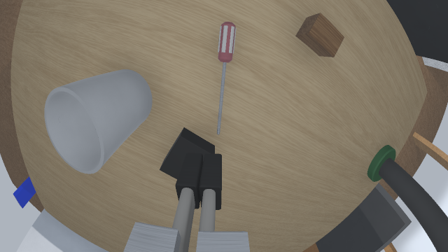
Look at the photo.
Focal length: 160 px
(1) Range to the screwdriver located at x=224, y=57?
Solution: 15.1 cm or so.
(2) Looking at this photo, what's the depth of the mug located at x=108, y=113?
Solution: 9.7 cm.
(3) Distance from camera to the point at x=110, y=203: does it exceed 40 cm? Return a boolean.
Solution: false
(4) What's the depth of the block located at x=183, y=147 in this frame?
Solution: Roughly 17.9 cm.
